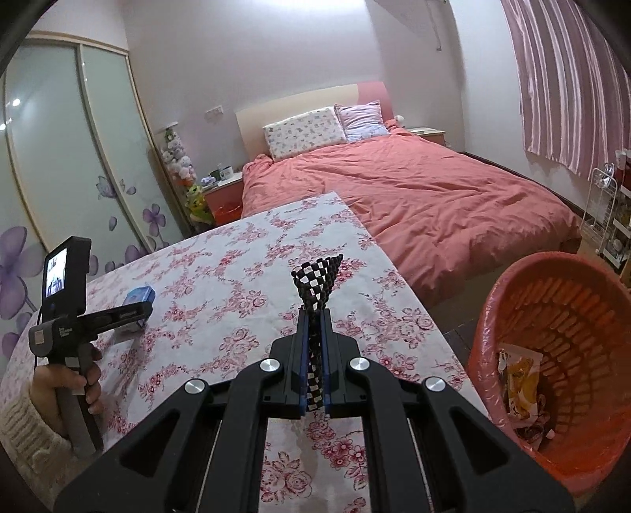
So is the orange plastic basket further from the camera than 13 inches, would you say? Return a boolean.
False
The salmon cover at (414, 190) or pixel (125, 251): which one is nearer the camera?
salmon cover at (414, 190)
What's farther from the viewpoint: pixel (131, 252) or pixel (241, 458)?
pixel (131, 252)
